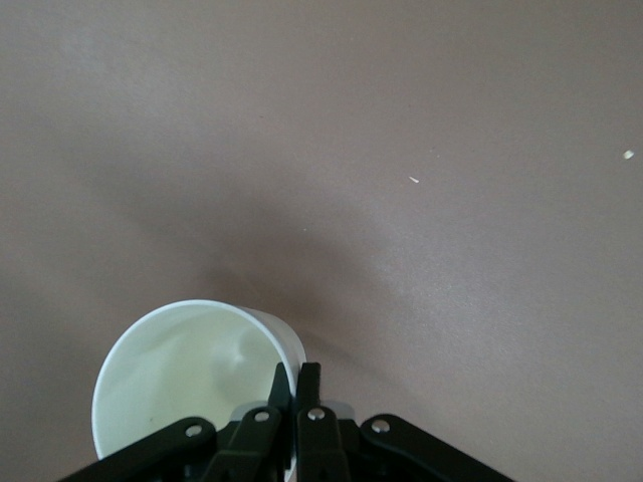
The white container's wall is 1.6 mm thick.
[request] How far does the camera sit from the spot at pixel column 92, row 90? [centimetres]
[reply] 25.2 centimetres
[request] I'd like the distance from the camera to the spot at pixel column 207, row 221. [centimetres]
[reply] 24.4 centimetres
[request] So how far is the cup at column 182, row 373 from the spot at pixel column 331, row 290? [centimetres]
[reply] 9.4 centimetres
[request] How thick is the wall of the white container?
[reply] 1.6 mm
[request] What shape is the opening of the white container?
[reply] Round
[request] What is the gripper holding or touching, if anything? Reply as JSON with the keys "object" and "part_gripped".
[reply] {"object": "white cup", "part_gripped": "side wall at the rim"}
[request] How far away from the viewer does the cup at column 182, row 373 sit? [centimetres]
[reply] 19.1 centimetres
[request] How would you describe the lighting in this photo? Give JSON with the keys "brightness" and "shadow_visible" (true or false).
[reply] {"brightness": "dim", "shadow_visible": true}
